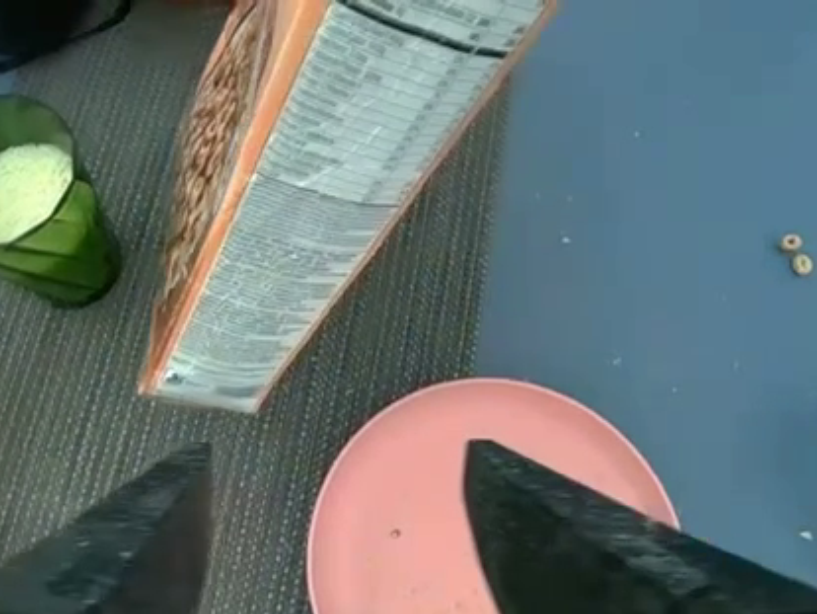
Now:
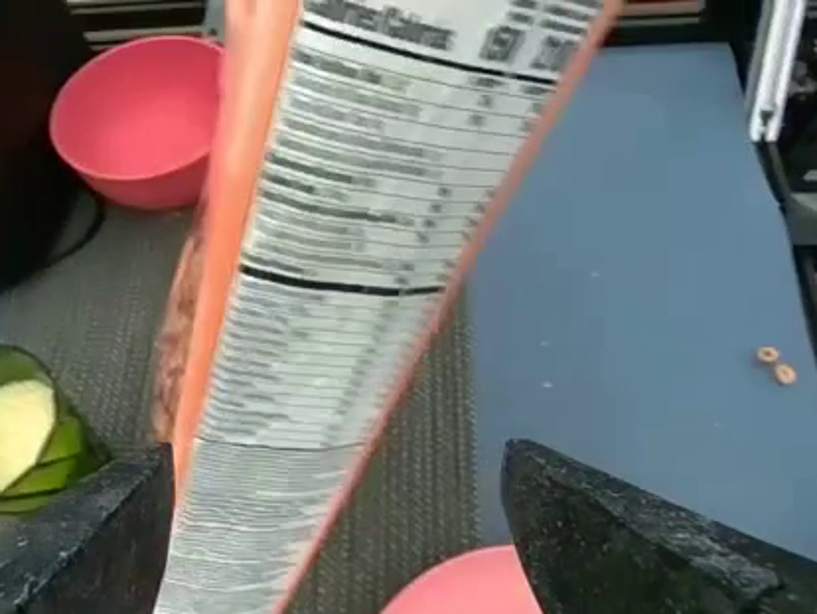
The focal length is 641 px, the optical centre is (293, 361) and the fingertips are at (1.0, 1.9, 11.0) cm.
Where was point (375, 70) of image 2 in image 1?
out of view
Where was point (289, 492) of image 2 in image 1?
[322, 243]
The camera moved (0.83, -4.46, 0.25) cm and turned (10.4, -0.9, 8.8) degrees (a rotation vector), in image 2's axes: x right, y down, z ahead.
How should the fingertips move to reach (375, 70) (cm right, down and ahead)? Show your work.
In image 1: out of view, so can't triangulate
Estimated depth: about 10.5 cm
Right of the camera = (x - centre x) * depth / focal length = (375 - 293) * 10.5 / 641 = 1.3 cm
Down from the camera = (y - centre y) * depth / focal length = (70 - 361) * 10.5 / 641 = -4.8 cm
Offset = (right, down, depth) - fingertips = (1.3, -4.8, 10.5) - (1.0, 1.9, 11.0) = (0.3, -6.7, -0.5) cm
Between the fingers? no
